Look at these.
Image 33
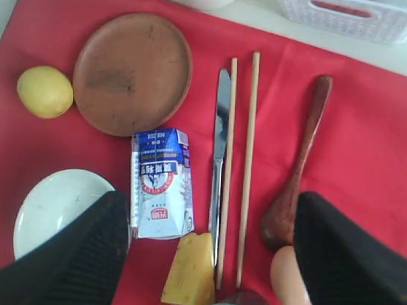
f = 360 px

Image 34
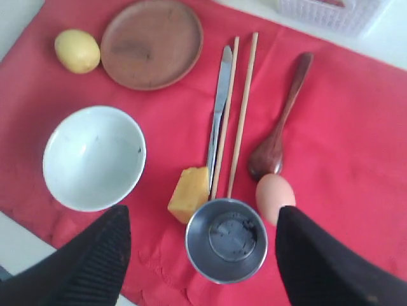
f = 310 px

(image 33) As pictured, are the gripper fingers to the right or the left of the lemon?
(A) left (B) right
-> B
